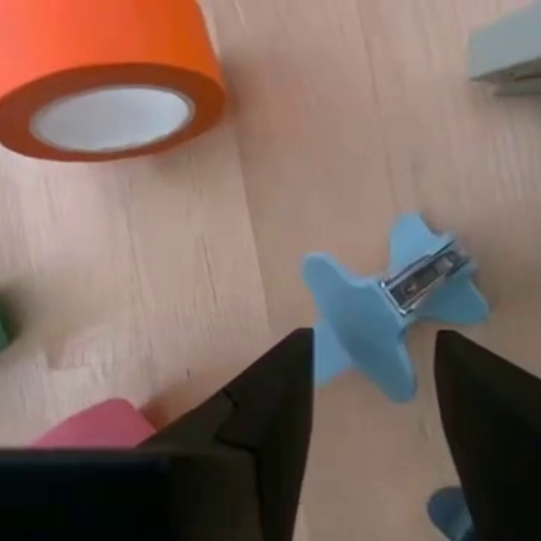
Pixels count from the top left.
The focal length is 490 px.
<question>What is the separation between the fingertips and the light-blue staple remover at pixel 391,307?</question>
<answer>1.1 centimeters.</answer>
